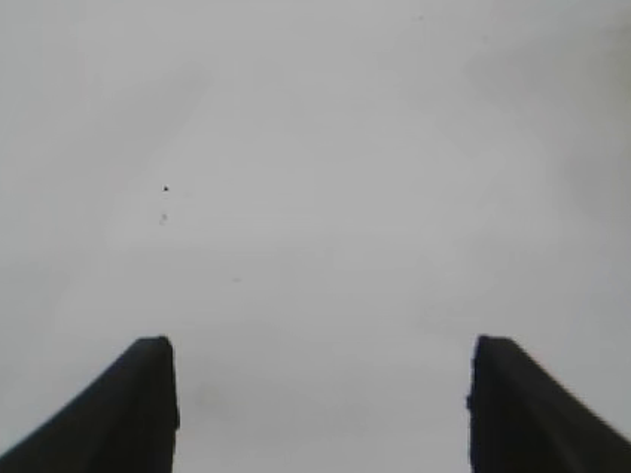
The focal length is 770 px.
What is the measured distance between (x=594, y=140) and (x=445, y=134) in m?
0.085

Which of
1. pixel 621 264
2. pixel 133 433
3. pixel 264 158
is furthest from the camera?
pixel 264 158

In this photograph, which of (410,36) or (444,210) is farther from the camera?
(410,36)

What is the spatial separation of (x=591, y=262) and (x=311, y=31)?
0.235 m

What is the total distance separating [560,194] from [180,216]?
0.687 ft

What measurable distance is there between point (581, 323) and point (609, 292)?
0.024 metres

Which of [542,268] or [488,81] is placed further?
[488,81]

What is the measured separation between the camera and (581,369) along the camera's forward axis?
364mm

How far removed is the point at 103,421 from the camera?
93mm

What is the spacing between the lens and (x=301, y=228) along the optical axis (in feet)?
1.370

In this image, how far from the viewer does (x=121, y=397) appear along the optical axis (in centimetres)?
9.9

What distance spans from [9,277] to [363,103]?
22.4 centimetres

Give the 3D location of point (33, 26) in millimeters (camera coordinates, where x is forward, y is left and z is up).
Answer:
(521, 190, 142)

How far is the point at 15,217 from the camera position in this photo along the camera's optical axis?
0.429 meters

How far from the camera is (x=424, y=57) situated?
488 millimetres

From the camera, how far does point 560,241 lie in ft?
1.327

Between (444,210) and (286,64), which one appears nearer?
(444,210)

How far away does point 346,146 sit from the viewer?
449 millimetres

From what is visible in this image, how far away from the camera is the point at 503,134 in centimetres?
44.8

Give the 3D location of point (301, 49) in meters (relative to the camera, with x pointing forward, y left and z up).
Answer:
(0.497, 0.009, 0.121)

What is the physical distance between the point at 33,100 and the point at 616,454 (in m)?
0.459

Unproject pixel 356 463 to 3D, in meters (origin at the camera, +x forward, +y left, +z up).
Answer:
(0.344, -0.018, -0.101)

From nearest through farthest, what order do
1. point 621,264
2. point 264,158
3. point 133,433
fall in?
point 133,433 < point 621,264 < point 264,158
